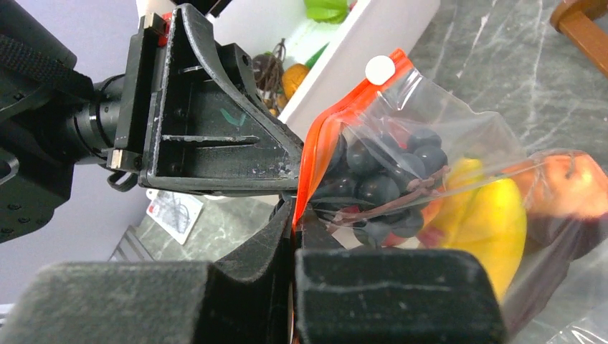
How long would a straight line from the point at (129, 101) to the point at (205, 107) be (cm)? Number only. 4
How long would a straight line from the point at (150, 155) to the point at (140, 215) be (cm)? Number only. 62
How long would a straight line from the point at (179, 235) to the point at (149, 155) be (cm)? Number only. 46
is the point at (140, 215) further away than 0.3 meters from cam Yes.
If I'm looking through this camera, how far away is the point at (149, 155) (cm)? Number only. 15
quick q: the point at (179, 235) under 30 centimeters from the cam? No.
